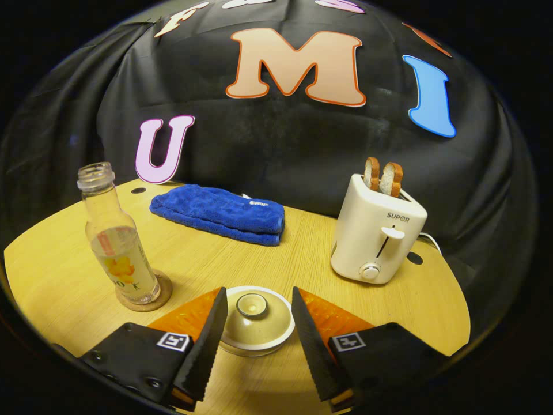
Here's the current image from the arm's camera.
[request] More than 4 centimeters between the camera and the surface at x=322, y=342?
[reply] yes
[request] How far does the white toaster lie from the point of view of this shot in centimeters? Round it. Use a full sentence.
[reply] Seen from the camera, the white toaster lies at a depth of 24 centimeters.
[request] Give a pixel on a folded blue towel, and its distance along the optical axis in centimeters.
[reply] x=217, y=214, 39 centimeters
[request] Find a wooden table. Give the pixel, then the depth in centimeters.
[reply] x=309, y=248, 38 centimeters
